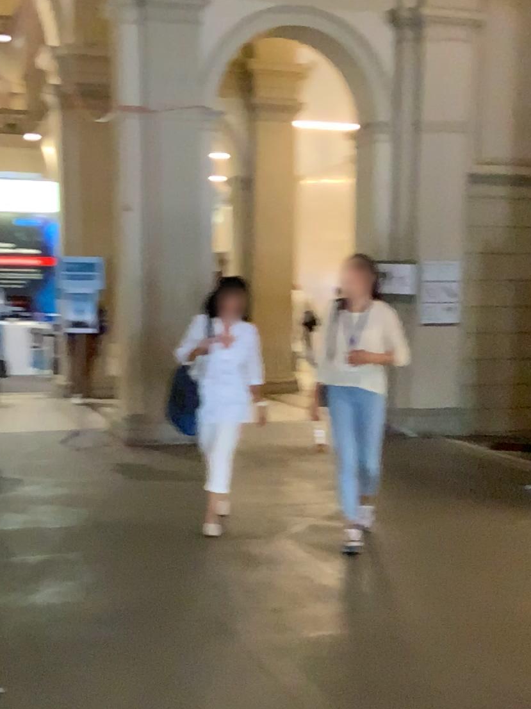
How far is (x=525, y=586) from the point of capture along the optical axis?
4926 millimetres

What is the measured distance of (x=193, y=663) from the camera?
393cm

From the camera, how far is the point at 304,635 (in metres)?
4.27

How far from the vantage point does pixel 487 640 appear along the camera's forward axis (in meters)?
4.21
